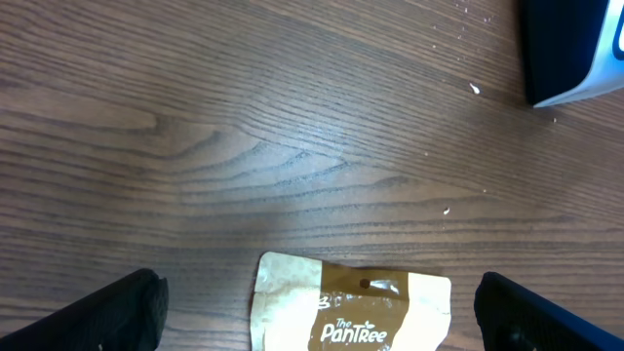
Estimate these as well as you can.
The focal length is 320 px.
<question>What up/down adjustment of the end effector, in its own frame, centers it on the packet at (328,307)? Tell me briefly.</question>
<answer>It's 10.2 cm down in the gripper's frame.</answer>
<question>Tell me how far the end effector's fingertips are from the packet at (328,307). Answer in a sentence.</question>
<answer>The gap between the jaw tips and the packet at (328,307) is about 13.2 cm.</answer>
